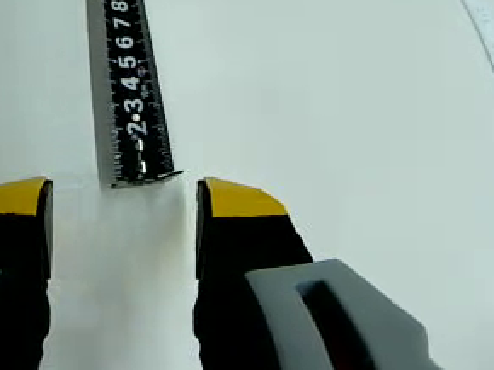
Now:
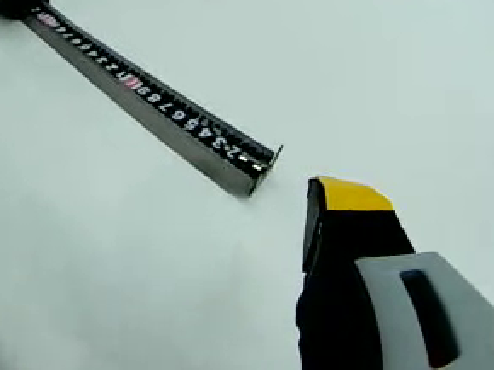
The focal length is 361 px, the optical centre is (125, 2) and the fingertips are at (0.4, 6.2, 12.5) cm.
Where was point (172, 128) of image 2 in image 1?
[102, 54]
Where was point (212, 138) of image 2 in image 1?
[130, 95]
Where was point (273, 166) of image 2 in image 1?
[164, 181]
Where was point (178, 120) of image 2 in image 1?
[118, 47]
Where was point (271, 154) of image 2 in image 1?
[166, 169]
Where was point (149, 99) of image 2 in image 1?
[112, 3]
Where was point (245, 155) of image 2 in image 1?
[144, 143]
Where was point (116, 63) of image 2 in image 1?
out of view
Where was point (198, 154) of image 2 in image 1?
[102, 103]
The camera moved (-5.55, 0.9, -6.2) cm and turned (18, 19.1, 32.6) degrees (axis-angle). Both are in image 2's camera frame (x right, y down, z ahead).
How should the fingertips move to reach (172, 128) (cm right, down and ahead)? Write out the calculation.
Same point in image 1: (102, 54)
Lens distortion: small
Corrected for the turn = (102, 54) rotated by (-18, -19.1, -32.6) degrees = (45, 225)
Parallax in x = 45 - 172 = -127 px
Pixels from centre = 45 - 125 = -80 px
Depth = (focal length * move right - pixels from centre * move ahead) / parallax = (361 * (-5.55) - (-80) * (-6.2)) / (-127) = (-2003.55 - 496) / (-127) = -2499.55 / (-127) = 19.7 cm
Right of the camera: about 2.7 cm
Down from the camera: about 7.3 cm
Offset = (right, down, depth) - fingertips = (2.7, 7.3, 19.7) - (0.4, 6.2, 12.5) = (2.3, 1.1, 7.2) cm
Between the fingers? no
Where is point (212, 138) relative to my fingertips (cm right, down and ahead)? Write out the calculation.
Same point in image 1: (130, 95)
Lens distortion: significant, but it mostly cancels in the depth
Corrected for the turn = (130, 95) rotated by (-18, -19.1, -32.6) degrees = (99, 246)
Parallax in x = 99 - 212 = -113 px
Pixels from centre = 99 - 125 = -26 px
Depth = (focal length * move right - pixels from centre * move ahead) / parallax = (361 * (-5.55) - (-26) * (-6.2)) / (-113) = (-2003.55 - 161.2) / (-113) = -2164.75 / (-113) = 19.2 cm
Right of the camera: about 4.9 cm
Down from the camera: about 7.8 cm
Offset = (right, down, depth) - fingertips = (4.9, 7.8, 19.2) - (0.4, 6.2, 12.5) = (4.5, 1.6, 6.7) cm
Between the fingers? no
